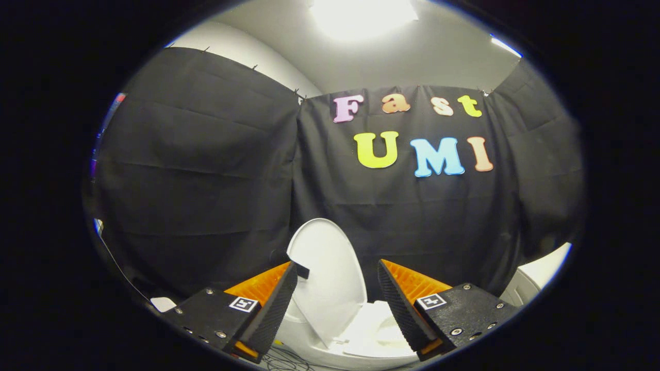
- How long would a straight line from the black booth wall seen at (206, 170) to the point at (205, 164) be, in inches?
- about 1.4 in
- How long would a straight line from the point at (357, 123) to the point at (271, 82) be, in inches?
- about 33.2 in
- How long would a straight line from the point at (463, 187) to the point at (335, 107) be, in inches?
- about 47.1 in
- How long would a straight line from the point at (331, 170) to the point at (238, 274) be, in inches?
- about 39.9 in
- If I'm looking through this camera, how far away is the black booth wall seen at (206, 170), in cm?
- about 67.9 cm
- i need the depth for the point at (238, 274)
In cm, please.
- about 76.5 cm
